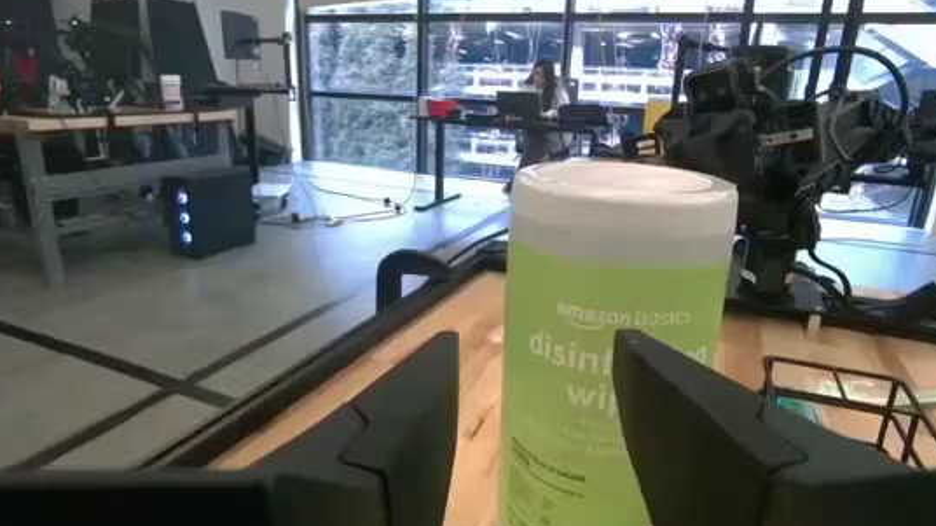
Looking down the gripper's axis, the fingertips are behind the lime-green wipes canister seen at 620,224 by 12 centimetres.
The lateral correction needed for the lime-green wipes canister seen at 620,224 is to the right.
